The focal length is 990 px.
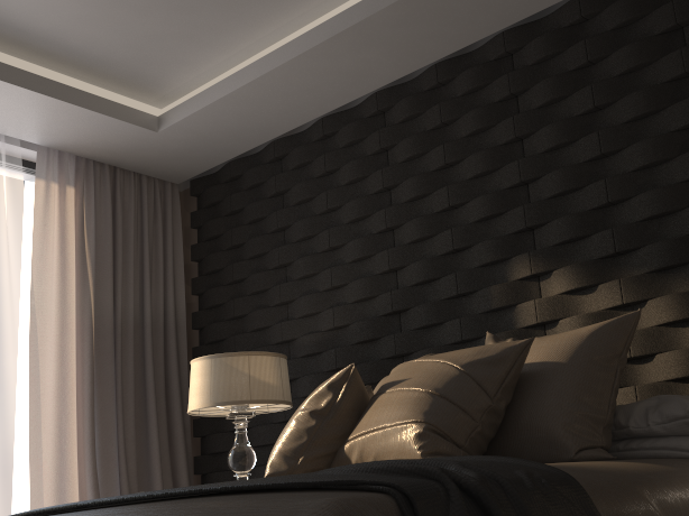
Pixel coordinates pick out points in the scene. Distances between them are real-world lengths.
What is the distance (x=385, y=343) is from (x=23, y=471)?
1.85m

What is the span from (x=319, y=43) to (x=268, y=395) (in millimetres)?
1547

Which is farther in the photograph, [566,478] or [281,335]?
[281,335]

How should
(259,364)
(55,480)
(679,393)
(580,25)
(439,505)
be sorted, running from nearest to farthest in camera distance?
(439,505) < (679,393) < (580,25) < (259,364) < (55,480)

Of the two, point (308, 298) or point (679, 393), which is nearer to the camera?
point (679, 393)

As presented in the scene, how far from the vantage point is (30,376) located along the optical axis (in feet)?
16.4

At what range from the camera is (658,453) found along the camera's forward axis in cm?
297

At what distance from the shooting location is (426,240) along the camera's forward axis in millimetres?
4472

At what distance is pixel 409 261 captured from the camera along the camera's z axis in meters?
4.52

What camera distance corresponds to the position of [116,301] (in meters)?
5.46

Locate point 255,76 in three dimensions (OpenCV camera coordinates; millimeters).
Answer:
(-415, -848, 4611)

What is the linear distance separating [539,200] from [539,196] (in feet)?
0.05

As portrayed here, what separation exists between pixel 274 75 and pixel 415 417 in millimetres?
2183

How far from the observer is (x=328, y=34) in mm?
4249

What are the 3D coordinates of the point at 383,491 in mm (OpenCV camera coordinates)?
(74, 438, 1881)

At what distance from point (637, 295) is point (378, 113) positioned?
5.73 ft

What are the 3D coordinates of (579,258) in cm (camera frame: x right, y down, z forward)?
(93, 0, 384)

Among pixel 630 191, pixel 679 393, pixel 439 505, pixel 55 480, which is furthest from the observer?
pixel 55 480

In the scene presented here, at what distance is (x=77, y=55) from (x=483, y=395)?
275 cm

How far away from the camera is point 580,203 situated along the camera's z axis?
386cm

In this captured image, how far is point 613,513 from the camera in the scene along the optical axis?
2.22 meters

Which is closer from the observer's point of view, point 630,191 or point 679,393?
point 679,393

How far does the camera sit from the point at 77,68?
4.82 m
